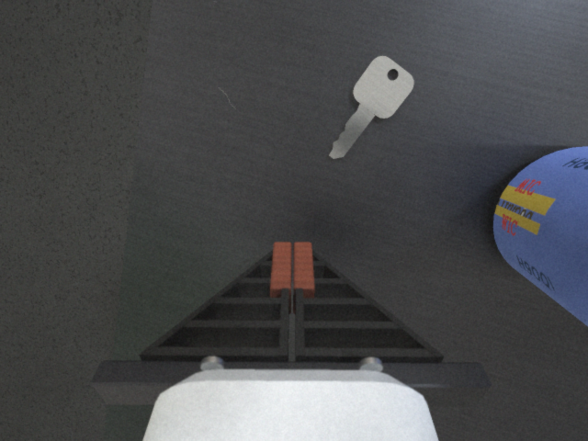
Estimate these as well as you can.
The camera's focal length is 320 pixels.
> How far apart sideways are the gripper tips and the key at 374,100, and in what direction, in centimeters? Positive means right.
3.1
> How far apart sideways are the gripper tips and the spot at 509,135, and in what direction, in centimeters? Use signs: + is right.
8.2
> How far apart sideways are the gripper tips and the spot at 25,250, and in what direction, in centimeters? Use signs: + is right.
-14.6
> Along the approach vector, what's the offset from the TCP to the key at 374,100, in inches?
1.6
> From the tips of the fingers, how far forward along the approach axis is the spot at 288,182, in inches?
1.4
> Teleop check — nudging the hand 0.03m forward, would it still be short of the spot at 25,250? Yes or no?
yes
